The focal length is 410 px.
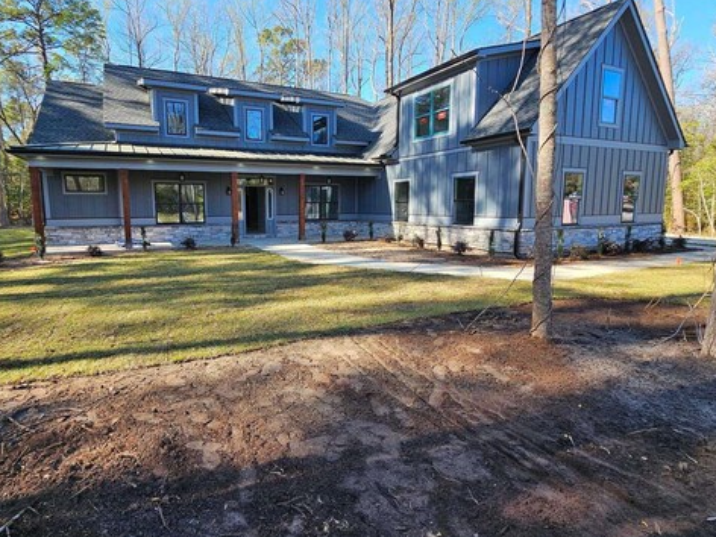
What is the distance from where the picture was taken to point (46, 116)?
13.2 meters

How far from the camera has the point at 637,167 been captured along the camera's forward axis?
45.4 ft

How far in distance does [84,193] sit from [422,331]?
42.1 ft

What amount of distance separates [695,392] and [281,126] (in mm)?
16641

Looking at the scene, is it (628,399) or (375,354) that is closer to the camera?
(628,399)

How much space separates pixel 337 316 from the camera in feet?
19.1

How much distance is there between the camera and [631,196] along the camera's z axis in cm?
1403

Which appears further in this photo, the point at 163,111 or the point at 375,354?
the point at 163,111

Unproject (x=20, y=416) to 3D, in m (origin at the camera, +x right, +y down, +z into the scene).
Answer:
(-2.59, 1.13, 2.92)

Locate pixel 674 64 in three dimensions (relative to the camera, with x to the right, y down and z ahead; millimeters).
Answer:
(19007, -12550, 26552)

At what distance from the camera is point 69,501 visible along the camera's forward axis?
7.12 feet

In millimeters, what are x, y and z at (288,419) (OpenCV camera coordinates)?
(-545, 1135, 3136)

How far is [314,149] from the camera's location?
700 inches

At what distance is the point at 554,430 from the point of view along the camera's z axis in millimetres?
3253

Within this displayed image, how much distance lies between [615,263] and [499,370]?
934cm

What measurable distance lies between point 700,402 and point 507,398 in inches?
61.4

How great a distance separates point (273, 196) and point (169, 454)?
15.0 meters

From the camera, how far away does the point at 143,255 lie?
453 inches

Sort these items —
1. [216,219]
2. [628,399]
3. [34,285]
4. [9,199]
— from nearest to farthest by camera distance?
[628,399], [34,285], [216,219], [9,199]

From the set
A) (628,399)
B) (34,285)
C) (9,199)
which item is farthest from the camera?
(9,199)

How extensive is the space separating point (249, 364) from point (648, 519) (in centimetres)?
311

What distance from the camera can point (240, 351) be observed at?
174 inches

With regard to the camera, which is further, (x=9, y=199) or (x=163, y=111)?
(x=9, y=199)
